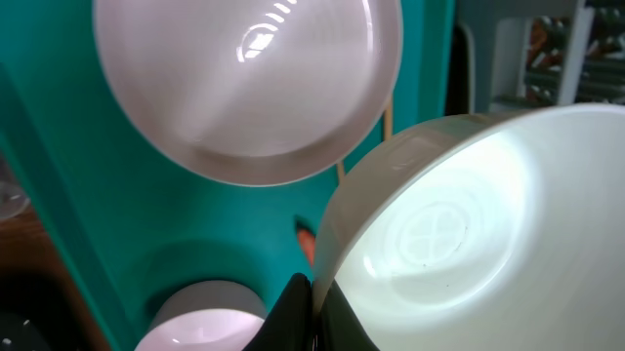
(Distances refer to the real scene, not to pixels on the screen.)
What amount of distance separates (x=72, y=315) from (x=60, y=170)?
5.47 inches

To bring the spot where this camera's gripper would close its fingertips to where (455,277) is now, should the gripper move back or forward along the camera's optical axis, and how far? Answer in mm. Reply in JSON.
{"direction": "forward", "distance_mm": 38}

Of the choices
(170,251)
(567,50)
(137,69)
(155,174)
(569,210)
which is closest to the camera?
(569,210)

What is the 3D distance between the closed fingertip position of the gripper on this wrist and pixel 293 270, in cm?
21.4

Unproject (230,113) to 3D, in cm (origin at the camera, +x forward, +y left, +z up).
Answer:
(22.3, 5.8, 4.4)

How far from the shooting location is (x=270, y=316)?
0.067 meters

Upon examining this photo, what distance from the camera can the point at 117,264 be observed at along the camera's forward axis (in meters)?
0.256

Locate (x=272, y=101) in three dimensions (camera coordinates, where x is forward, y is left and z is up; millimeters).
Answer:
(227, 29, 53)

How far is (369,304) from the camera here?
132 millimetres

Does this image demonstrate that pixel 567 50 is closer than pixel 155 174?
Yes

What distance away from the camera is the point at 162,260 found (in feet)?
0.867

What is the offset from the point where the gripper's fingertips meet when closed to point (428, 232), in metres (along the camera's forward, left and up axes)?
(0.030, -0.046, 0.012)

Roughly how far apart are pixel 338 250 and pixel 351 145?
170mm

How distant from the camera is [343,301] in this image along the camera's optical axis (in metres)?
0.074

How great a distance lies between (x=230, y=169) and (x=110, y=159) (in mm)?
83

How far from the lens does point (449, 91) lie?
0.821ft

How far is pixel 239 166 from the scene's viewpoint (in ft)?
0.766

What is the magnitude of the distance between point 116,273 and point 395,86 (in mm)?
272

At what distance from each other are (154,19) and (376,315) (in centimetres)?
20.3

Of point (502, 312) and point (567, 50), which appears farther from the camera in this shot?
point (567, 50)

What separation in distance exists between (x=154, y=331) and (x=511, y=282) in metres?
0.239

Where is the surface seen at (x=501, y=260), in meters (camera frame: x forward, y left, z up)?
(0.131, -0.078, -0.035)

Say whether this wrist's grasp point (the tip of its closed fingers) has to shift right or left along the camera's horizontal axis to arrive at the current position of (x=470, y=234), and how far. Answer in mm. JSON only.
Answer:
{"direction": "right", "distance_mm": 64}

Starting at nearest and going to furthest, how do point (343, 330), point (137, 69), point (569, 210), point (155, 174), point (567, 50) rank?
point (343, 330) < point (569, 210) < point (567, 50) < point (137, 69) < point (155, 174)

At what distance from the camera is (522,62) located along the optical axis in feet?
0.639

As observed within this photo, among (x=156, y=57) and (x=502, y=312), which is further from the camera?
(x=156, y=57)

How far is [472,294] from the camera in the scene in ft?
0.443
